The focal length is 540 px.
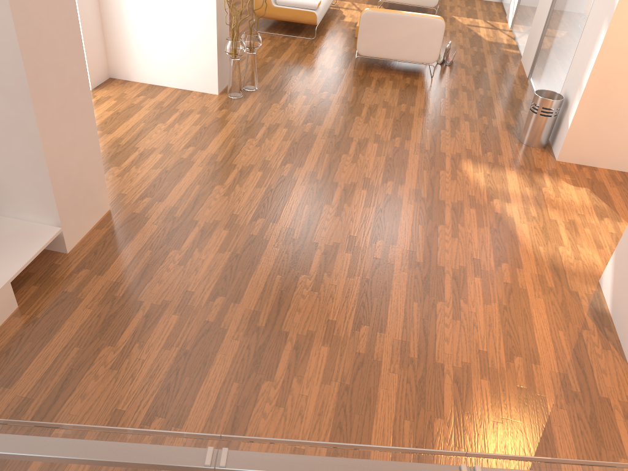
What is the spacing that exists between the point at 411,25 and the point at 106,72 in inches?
125

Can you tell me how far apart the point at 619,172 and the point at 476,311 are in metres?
2.48

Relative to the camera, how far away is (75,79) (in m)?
2.95

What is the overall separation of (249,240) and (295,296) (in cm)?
58

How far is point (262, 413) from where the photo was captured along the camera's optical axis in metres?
2.42

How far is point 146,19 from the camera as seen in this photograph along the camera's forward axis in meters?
4.98

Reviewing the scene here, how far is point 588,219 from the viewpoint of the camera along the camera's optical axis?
3963 mm

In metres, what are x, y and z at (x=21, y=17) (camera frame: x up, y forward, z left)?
(0.98, 2.46, 1.32)

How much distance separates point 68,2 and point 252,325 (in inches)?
74.8

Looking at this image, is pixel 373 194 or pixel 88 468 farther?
pixel 373 194

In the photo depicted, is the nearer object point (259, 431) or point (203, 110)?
point (259, 431)

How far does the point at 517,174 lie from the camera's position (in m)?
4.44

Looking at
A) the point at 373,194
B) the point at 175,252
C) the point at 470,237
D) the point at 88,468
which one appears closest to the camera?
the point at 88,468

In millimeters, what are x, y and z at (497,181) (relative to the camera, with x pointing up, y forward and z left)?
(426, 4316, -1453)

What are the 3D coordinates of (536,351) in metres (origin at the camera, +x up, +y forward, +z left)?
(-0.61, 2.86, -1.17)

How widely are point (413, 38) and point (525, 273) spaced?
11.3 ft

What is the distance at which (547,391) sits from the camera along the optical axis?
2.65 m

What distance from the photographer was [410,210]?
12.7ft

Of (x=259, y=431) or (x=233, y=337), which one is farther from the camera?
(x=233, y=337)

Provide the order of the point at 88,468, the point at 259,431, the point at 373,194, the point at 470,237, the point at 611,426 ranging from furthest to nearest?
the point at 373,194
the point at 470,237
the point at 611,426
the point at 259,431
the point at 88,468

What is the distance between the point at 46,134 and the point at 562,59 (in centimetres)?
459

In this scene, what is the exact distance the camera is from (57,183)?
2961 mm

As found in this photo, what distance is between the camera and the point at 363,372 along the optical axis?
265 centimetres
